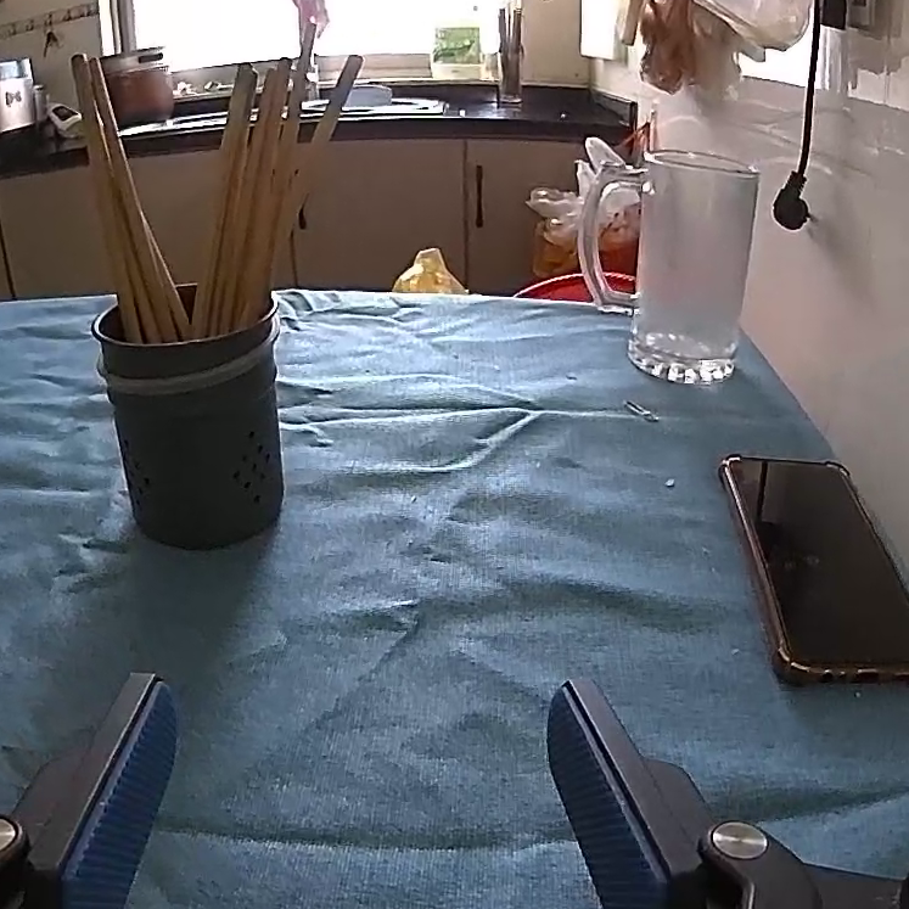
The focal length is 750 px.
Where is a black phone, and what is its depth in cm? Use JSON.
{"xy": [842, 617], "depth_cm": 26.6}
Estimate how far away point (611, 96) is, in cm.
142.8
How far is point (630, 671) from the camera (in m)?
0.265
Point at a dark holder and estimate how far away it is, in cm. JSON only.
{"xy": [192, 403], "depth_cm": 29.5}
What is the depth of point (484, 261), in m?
1.492
